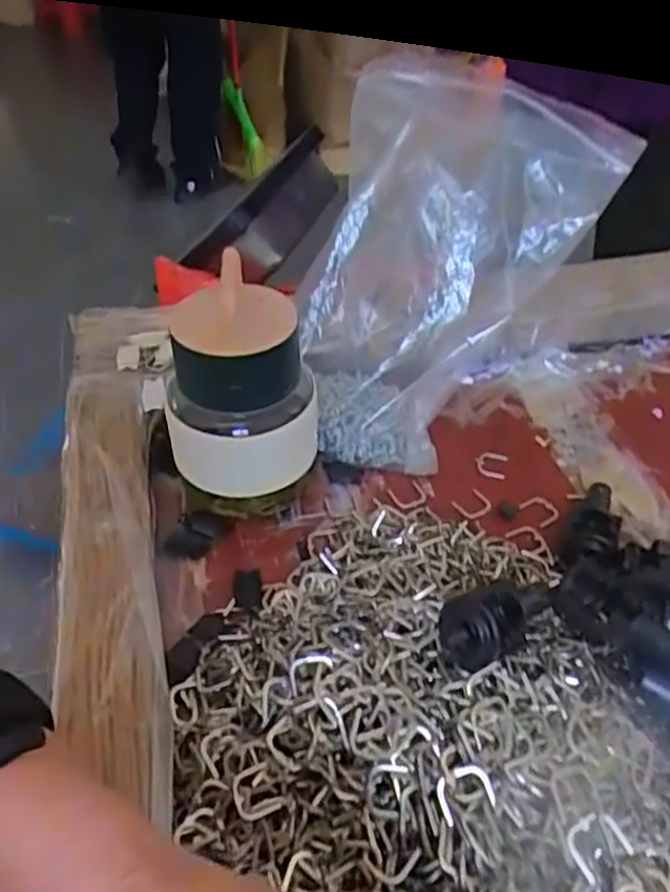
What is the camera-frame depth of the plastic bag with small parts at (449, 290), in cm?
42.4
